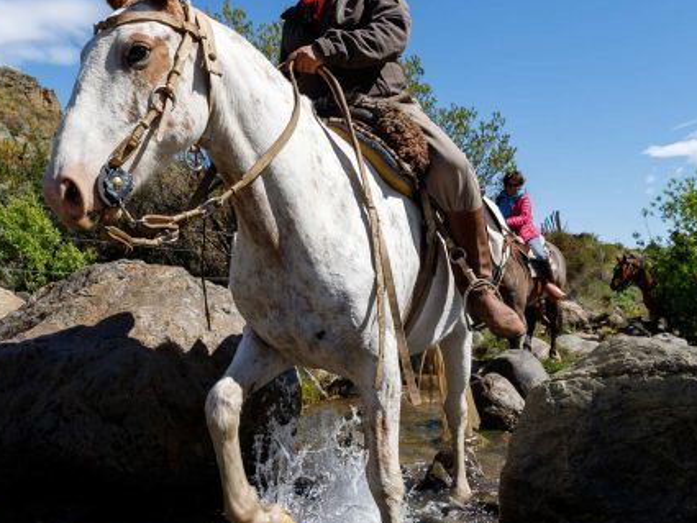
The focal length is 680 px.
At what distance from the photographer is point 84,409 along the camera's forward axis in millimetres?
4542

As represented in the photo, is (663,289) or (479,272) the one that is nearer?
(479,272)

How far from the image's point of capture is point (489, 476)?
19.0ft

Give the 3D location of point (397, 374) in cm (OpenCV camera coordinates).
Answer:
(22, 52, 322)

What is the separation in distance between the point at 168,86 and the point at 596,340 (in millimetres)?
15029

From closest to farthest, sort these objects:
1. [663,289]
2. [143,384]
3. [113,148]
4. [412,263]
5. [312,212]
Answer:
[113,148], [312,212], [412,263], [143,384], [663,289]

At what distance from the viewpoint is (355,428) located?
6848 mm

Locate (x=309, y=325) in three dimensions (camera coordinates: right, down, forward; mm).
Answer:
(-182, 277, 3022)

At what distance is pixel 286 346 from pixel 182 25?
1.52 metres

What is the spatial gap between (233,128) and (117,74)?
0.59 metres

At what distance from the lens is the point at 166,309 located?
510cm

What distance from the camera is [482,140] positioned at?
19776mm

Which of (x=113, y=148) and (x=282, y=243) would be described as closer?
(x=113, y=148)

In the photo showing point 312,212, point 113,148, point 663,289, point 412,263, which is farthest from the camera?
point 663,289

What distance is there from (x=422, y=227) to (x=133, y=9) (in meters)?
2.01

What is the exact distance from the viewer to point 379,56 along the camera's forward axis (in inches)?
138

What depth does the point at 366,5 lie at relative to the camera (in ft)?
12.3

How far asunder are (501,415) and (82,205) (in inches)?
256

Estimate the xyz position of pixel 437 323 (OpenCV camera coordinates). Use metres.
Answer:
(0.51, 0.36, 4.13)

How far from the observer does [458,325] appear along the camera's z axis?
16.9 ft

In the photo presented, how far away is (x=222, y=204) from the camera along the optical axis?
2.82 metres

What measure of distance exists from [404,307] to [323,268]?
76cm

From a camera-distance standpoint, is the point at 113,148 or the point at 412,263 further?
the point at 412,263
